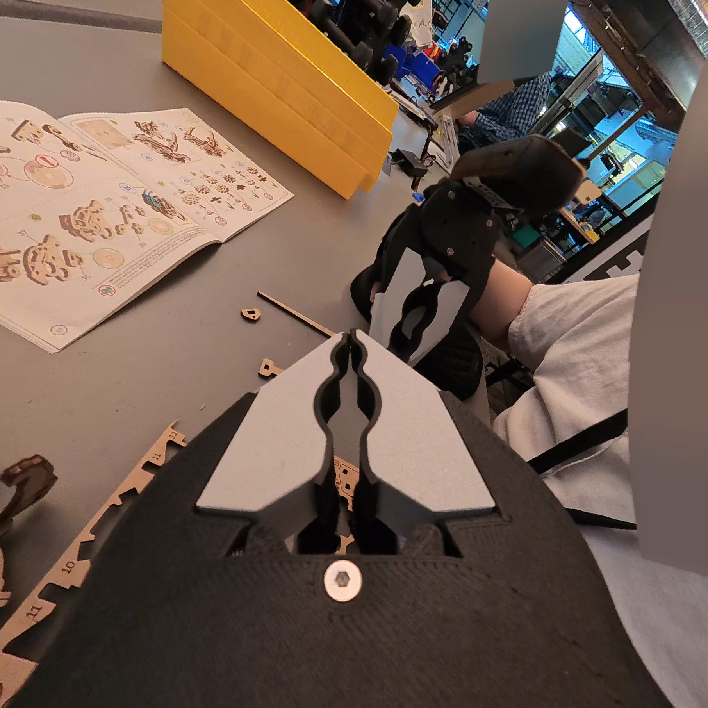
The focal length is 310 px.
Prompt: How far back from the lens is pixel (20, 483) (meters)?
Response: 0.08 meters

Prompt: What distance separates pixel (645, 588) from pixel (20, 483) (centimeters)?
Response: 32 centimeters

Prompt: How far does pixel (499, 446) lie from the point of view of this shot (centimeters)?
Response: 8 centimeters

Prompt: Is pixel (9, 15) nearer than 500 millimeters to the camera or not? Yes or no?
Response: yes

